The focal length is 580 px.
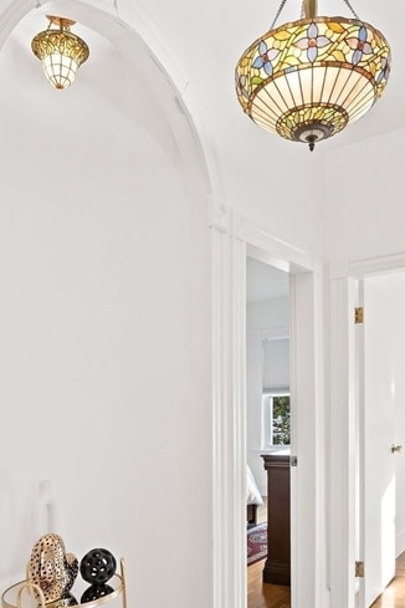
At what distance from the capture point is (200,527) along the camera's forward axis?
239 cm

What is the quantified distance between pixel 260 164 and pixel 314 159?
81 cm

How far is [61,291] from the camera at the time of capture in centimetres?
239

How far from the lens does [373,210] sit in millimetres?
3585

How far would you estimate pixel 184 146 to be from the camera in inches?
100

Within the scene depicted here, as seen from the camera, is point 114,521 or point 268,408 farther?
point 268,408

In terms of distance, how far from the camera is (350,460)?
3.44 metres

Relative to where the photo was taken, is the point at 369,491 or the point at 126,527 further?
the point at 369,491

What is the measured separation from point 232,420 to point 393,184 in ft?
6.11

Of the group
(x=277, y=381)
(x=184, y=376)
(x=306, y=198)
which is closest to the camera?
(x=184, y=376)

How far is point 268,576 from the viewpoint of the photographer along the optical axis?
399cm

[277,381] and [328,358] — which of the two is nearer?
[328,358]

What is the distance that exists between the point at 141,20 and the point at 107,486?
5.97ft

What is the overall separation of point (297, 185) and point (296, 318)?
2.56 ft

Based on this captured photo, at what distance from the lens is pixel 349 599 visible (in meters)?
3.31

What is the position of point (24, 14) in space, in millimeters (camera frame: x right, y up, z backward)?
(-510, 821, -1758)

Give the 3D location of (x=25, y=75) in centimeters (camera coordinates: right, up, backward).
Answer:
(-69, 89, -239)

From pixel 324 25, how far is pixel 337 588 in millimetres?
3029

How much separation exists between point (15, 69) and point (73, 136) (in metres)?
0.32

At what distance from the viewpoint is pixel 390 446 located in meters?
4.01

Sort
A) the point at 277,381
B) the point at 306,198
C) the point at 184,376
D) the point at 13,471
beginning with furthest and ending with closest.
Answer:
the point at 277,381, the point at 306,198, the point at 184,376, the point at 13,471

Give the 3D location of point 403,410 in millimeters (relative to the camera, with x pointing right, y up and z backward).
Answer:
(1796, -961, -5123)

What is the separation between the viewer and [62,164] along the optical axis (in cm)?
245
